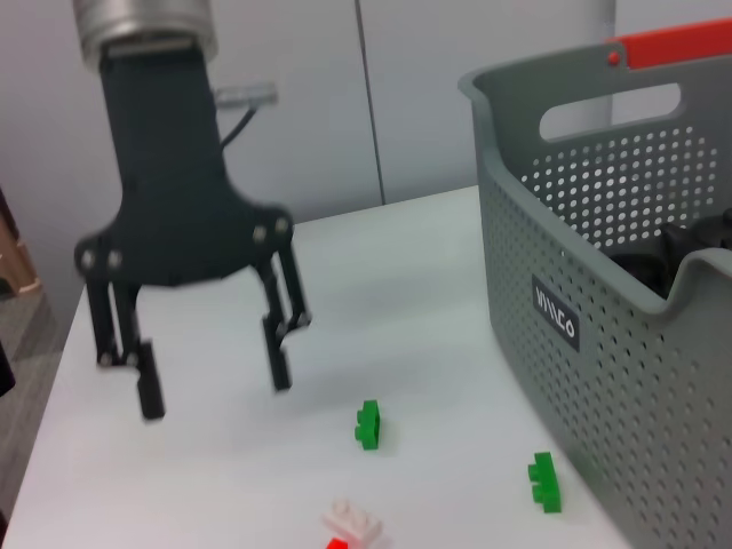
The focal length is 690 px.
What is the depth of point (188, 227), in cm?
34.7
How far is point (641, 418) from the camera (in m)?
0.30
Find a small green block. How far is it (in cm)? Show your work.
Position in the image: (544, 486)
Edge pixels: (538, 453), (549, 512)
Apparent size = sqrt((549 - 538)^2 + (512 - 453)^2) = 60 px
Actual size: about 3.3 cm
Depth = focal length * actual size / apparent size = 690 * 3.3 / 60 = 38.0 cm
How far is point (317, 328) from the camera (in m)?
0.57
